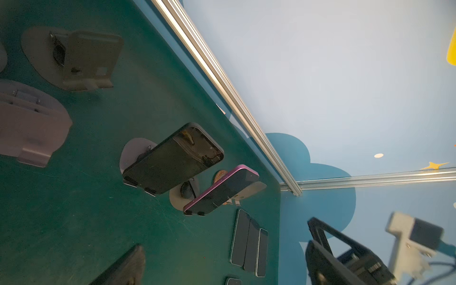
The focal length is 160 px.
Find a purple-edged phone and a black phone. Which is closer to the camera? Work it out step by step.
Purple-edged phone: at (243, 175), depth ≈ 27.1 cm
Black phone: at (243, 219), depth ≈ 51.8 cm
Depths: 27.1 < 51.8
Closer to the camera: purple-edged phone
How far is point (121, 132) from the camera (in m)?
0.27
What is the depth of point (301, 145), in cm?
60.1
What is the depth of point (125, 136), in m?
0.28
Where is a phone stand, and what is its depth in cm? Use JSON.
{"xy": [73, 58], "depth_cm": 18.3}
